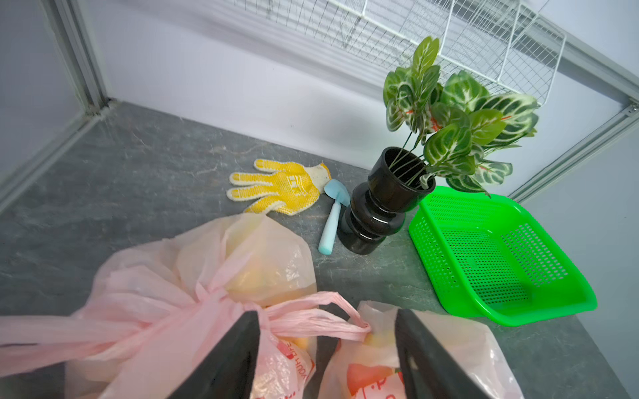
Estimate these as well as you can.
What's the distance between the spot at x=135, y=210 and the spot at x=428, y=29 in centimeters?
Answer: 58 centimeters.
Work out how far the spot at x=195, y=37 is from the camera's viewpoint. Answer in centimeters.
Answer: 43 centimeters.
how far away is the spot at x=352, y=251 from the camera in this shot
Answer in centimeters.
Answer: 43 centimeters.
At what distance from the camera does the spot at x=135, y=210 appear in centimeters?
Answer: 34 centimeters.
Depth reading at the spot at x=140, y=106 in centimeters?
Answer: 47 centimeters.
